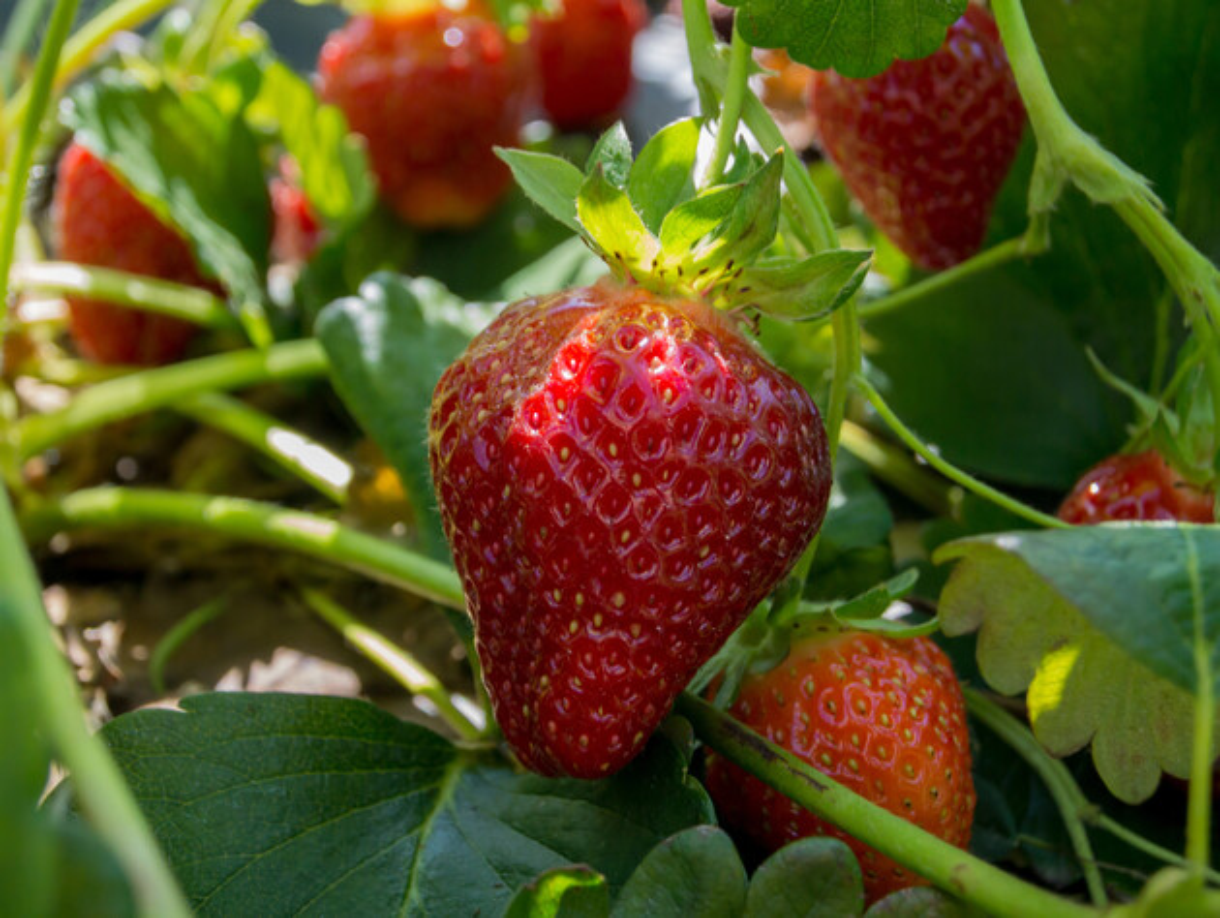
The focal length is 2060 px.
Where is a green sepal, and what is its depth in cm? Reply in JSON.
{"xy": [802, 283], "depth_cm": 18.1}
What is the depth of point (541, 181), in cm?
18.5
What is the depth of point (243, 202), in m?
0.280
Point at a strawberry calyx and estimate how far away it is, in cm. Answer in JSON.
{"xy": [688, 223], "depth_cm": 17.9}
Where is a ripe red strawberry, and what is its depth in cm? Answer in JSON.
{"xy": [614, 510], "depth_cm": 17.7}
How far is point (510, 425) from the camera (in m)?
0.179
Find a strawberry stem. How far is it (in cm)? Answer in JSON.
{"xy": [246, 529], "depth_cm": 23.9}
